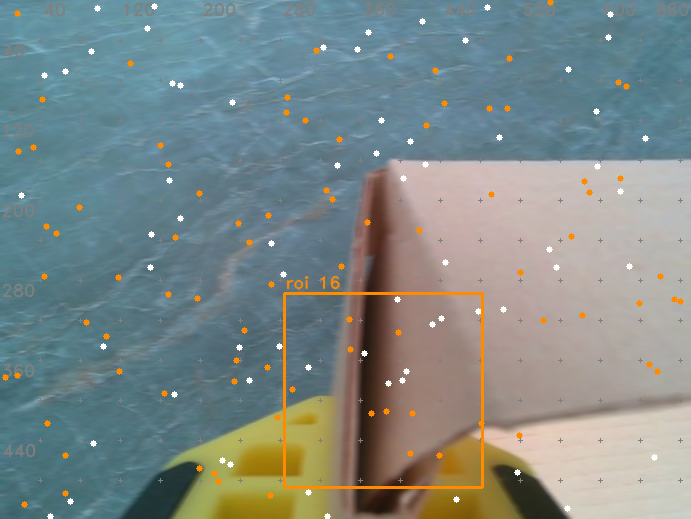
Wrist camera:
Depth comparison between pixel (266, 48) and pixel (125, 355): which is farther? pixel (266, 48)
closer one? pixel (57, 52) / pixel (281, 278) pixel (281, 278)
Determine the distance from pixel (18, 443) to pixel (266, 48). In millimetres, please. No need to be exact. 264 mm
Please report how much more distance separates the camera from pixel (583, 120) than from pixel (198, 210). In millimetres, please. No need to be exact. 96 mm
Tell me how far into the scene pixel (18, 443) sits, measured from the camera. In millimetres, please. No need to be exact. 164 mm
